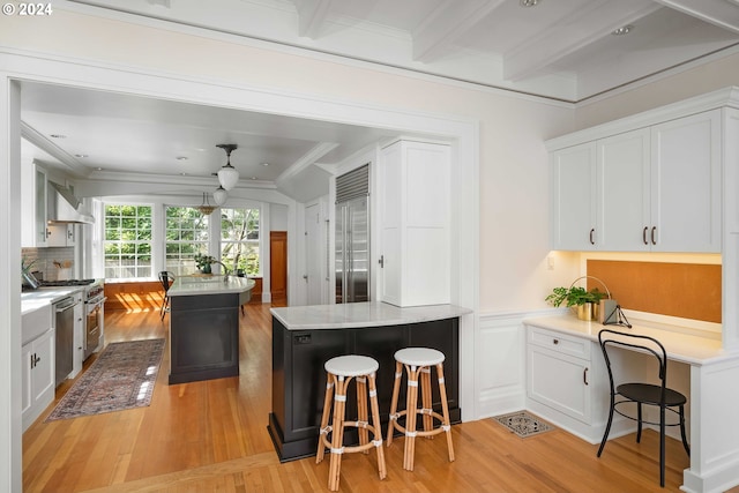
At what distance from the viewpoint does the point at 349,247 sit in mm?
4523

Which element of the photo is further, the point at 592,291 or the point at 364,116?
the point at 592,291

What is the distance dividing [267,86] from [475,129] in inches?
68.5

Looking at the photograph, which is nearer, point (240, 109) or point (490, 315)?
point (240, 109)

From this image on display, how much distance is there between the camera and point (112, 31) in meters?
2.30

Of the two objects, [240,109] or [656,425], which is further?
[656,425]

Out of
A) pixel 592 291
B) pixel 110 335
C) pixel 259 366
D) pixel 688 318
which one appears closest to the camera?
pixel 688 318

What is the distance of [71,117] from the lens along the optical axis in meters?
4.12

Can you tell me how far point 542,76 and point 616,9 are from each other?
1.12 m

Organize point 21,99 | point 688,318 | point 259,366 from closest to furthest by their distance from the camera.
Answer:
point 21,99 → point 688,318 → point 259,366

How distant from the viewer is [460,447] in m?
2.93

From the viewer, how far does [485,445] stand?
2.96 metres

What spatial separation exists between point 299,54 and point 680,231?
2884 mm

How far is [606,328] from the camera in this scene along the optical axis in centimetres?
319

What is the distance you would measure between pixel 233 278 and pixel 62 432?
2.87 m

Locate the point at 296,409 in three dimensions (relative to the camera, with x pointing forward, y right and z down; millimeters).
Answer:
(2811, -515, 1144)

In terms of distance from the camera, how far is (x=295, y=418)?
2.80m

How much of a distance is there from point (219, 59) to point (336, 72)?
2.61ft

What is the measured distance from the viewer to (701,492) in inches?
92.6

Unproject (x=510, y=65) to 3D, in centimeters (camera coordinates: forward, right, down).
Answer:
(341, 121, -155)

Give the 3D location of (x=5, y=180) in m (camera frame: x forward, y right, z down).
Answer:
(2.08, -1.90, -0.34)

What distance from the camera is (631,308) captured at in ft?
11.4

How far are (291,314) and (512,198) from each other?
7.14ft
